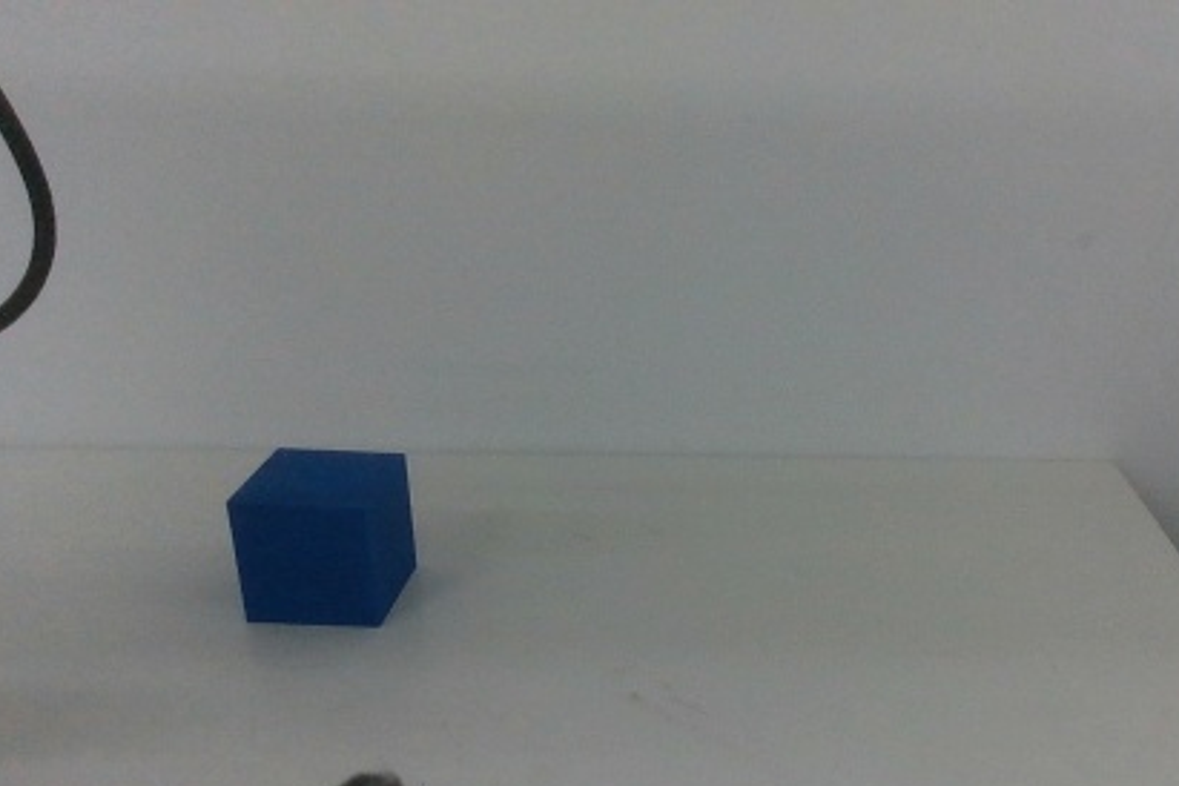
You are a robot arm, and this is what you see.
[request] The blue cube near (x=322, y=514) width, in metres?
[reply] 0.068 metres
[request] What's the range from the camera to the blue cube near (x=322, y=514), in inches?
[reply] 18.7 inches
